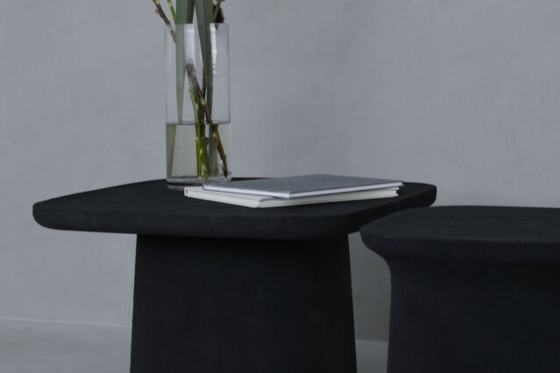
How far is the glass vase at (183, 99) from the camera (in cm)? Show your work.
Endpoints: (192, 23), (192, 185)
Physical size ≈ 32.2 cm
Size in pixels = 185 − 23 = 162 px
Focal length ≈ 1110 px
Distance from the camera = focal length × physical size ÷ size in pixels = 1110 × 32.2 ÷ 162 = 220.6 cm
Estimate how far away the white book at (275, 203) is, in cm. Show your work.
Endpoints: (187, 197), (395, 197)
Physical size ≈ 36.9 cm
Size in pixels = 395 − 187 = 208 px
Distance from the camera = focal length × physical size ÷ size in pixels = 1110 × 36.9 ÷ 208 = 196.9 cm
